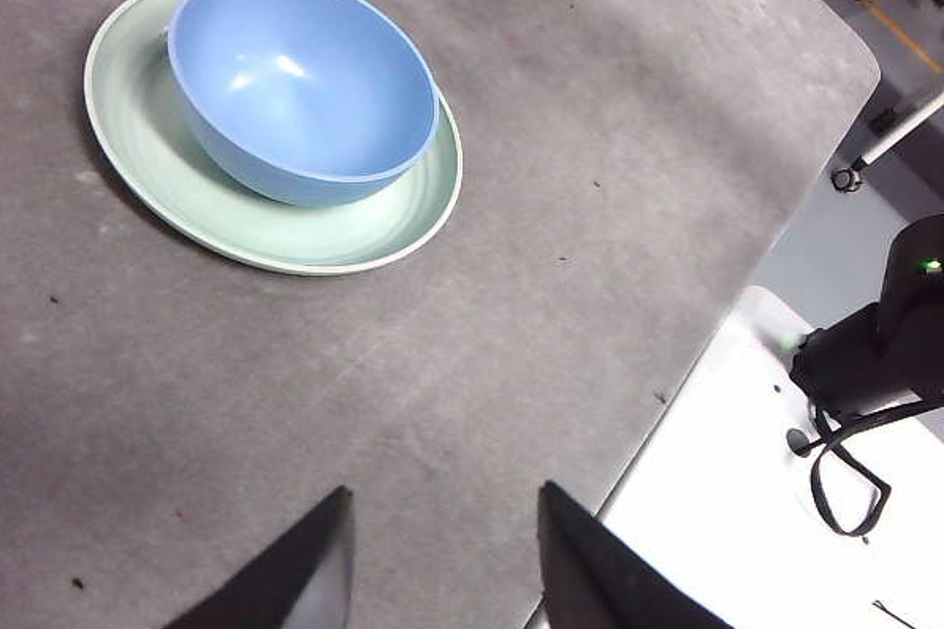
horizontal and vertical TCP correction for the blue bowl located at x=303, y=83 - 0.087 m left; 0.061 m up
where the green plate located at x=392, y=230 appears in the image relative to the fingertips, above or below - above
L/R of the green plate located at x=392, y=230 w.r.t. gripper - left
